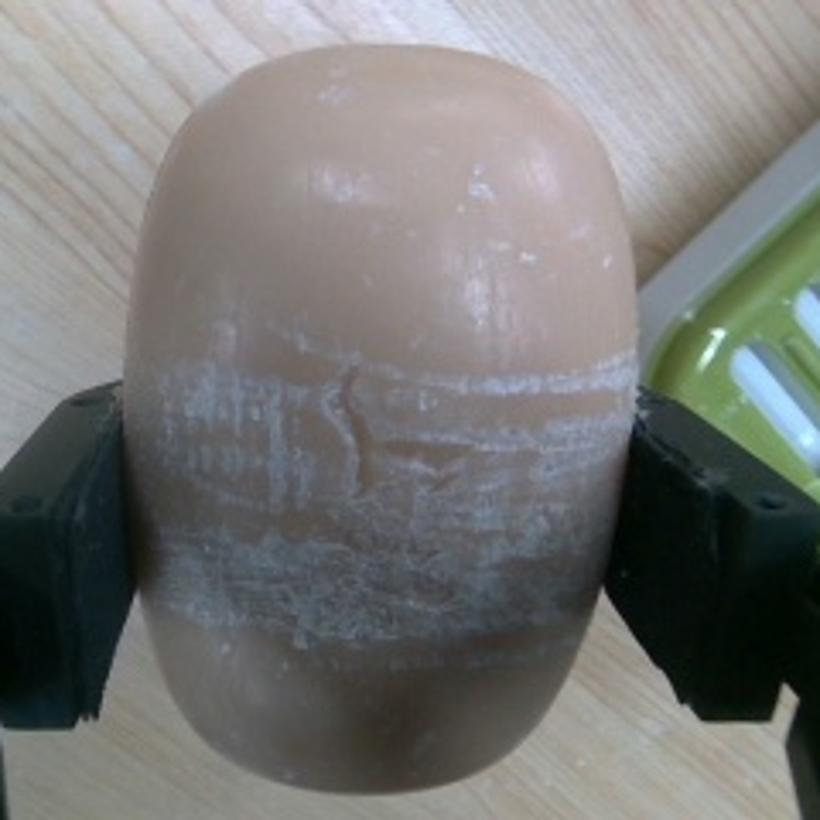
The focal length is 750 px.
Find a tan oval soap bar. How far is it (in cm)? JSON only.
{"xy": [377, 346], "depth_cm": 6.6}
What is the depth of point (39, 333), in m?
0.156
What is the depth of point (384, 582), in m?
0.073
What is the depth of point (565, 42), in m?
0.145
